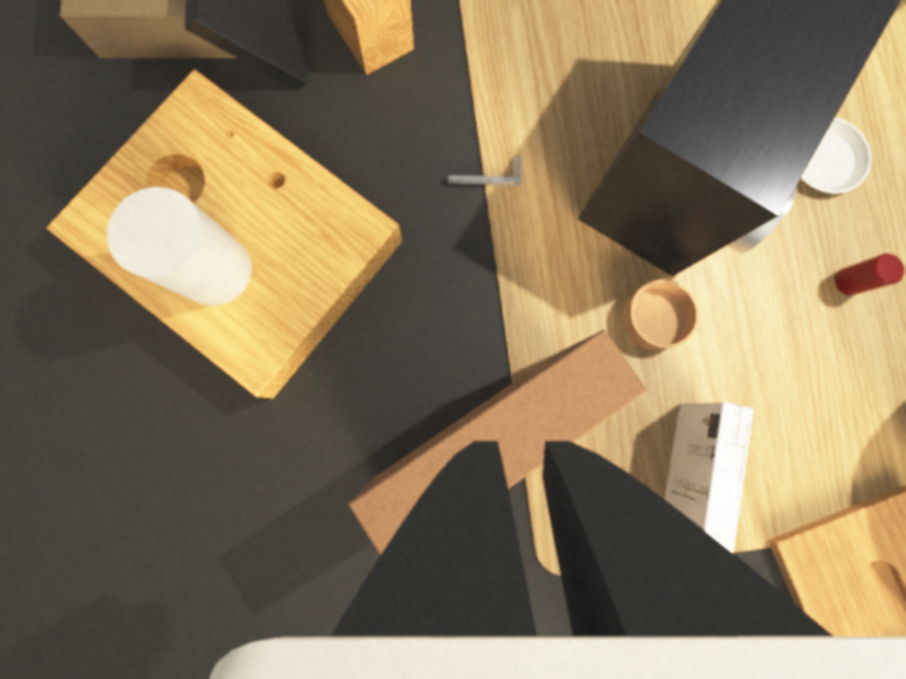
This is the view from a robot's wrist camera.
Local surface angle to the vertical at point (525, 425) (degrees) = 90
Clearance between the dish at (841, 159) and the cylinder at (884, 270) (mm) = 49
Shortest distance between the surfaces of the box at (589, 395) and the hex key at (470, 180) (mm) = 113
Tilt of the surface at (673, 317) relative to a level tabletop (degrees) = 0
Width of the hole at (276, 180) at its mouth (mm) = 11
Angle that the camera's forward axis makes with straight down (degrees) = 8
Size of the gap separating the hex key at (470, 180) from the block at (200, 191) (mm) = 49
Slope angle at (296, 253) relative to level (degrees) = 0
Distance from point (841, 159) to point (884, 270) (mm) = 92
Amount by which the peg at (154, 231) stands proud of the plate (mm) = 68
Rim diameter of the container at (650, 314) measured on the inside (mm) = 39
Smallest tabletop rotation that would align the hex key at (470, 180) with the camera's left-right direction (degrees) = 1
